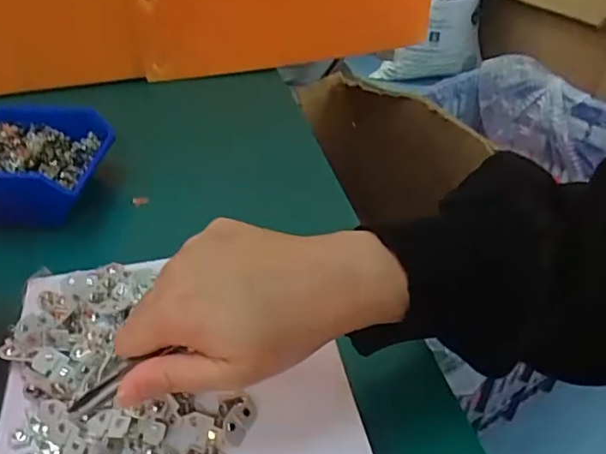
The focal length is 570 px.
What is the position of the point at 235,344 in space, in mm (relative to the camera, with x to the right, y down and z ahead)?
(-32, 55, 264)

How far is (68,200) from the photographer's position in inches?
17.92

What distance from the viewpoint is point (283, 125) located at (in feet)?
2.395

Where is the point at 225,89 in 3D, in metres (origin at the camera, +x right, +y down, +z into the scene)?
(-0.100, -0.176, 0.737)

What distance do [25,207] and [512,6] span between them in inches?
94.65

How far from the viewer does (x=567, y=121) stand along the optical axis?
4.547ft

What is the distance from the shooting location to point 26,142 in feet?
1.647

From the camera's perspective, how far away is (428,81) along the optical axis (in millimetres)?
2574

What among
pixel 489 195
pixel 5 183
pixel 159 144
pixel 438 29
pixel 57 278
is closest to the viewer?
pixel 489 195

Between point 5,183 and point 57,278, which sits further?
point 5,183

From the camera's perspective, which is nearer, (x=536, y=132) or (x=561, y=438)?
(x=561, y=438)

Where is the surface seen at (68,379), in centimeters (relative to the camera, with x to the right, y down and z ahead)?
(-14.2, 9.3, 33.2)

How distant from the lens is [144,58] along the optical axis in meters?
0.715

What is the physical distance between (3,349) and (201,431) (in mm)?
149

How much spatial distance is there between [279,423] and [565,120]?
1.284 meters

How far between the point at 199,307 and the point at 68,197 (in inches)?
9.68

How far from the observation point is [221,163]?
0.740m

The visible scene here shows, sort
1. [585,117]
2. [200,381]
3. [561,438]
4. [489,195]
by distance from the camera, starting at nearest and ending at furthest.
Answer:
1. [200,381]
2. [489,195]
3. [561,438]
4. [585,117]

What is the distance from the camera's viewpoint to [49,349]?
13.31 inches

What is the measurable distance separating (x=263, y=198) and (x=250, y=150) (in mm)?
88

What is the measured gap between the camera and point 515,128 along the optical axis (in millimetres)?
1407

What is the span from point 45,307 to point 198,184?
39.4 centimetres

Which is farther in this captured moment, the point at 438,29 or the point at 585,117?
the point at 438,29
